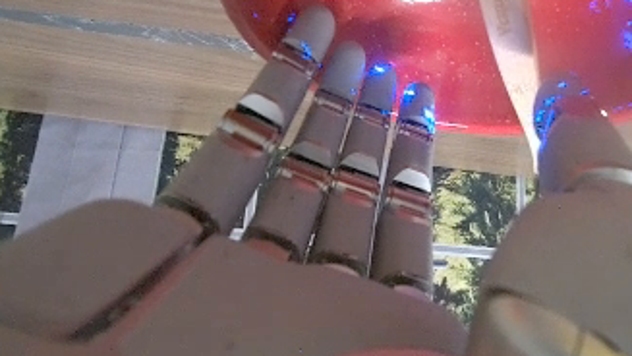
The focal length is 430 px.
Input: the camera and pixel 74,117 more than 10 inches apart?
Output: Yes
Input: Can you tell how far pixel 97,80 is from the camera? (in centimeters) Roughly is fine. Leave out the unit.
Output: 43
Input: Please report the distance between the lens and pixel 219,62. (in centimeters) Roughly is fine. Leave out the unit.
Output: 33
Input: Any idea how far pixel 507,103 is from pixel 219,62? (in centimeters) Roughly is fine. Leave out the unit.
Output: 22
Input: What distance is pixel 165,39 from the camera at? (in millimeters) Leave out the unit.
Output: 313
